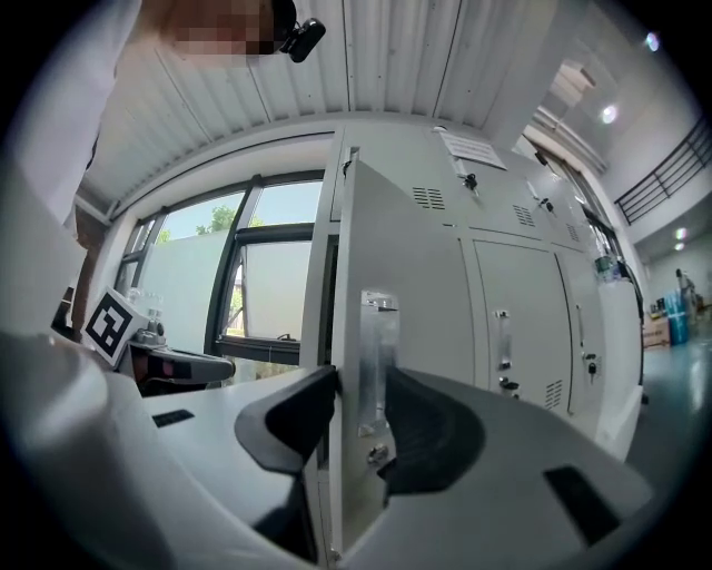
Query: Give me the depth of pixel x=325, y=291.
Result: 0.278m
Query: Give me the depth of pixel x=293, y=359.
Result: 0.887m
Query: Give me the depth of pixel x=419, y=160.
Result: 0.368m
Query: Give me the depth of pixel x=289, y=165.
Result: 1.276m
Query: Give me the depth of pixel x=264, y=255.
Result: 1.213m
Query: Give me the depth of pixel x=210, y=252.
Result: 1.189m
